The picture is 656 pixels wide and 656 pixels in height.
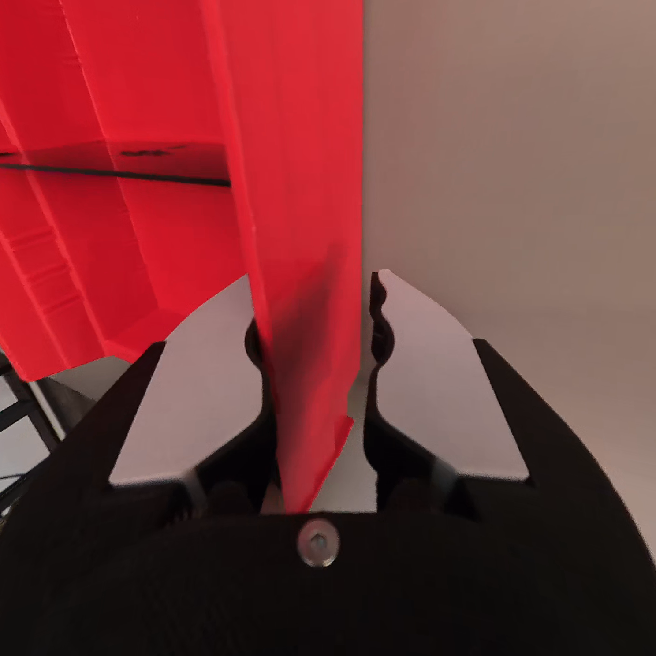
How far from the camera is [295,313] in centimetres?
11.6

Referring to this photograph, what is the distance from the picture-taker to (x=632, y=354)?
0.156m

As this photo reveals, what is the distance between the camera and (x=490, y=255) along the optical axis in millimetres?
160

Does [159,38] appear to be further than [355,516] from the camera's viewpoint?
Yes

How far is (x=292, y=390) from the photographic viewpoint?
128mm

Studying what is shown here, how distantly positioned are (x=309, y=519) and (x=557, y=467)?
4.6 cm

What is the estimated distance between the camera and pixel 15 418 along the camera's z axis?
1695mm

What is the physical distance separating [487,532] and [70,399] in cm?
361.3

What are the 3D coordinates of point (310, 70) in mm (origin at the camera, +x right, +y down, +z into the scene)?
(-5, -73, 93)

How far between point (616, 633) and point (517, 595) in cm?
1.3

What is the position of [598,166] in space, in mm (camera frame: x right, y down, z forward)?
(98, -60, 125)

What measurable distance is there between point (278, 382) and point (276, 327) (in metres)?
0.019

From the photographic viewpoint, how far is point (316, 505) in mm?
356

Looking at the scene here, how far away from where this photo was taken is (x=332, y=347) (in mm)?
158

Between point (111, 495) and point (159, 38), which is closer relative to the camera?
point (111, 495)

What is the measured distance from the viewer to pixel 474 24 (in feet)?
0.383

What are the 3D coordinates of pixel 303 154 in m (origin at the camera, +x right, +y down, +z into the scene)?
(-0.007, -0.052, 0.100)

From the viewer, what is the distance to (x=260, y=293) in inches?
3.77

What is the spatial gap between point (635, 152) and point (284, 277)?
0.128 m

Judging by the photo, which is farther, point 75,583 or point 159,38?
point 159,38

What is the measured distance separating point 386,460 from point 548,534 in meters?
0.029
